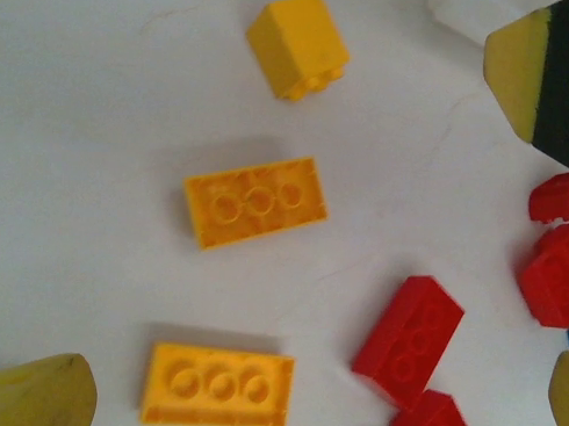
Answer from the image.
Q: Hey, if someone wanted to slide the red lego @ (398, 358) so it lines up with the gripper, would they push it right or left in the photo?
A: Left.
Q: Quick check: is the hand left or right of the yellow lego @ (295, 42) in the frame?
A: Right.
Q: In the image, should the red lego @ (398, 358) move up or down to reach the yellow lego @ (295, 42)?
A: Up.
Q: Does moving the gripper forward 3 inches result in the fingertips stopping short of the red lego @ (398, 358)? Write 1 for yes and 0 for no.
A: 1
